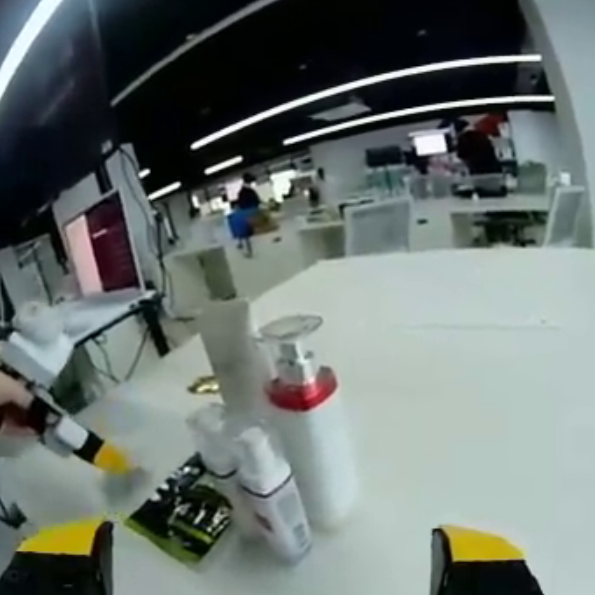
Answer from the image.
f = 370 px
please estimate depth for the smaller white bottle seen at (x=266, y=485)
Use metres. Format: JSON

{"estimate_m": 0.22}

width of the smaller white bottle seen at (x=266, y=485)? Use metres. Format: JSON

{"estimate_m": 0.03}

